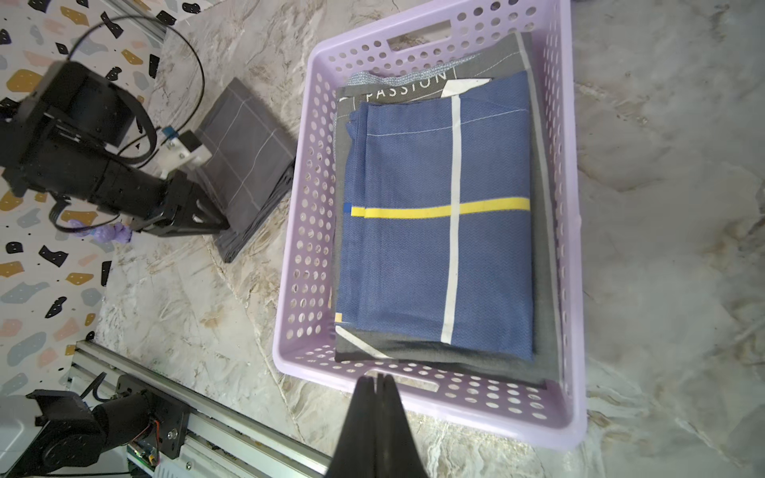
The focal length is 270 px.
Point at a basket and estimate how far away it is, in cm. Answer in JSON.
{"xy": [540, 417], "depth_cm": 18.2}
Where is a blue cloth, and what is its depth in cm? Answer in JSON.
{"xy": [394, 261], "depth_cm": 25.3}
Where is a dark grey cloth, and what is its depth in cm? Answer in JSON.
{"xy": [245, 176], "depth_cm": 43.7}
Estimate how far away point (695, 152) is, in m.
0.223
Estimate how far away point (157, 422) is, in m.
0.421
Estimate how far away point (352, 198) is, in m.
0.276
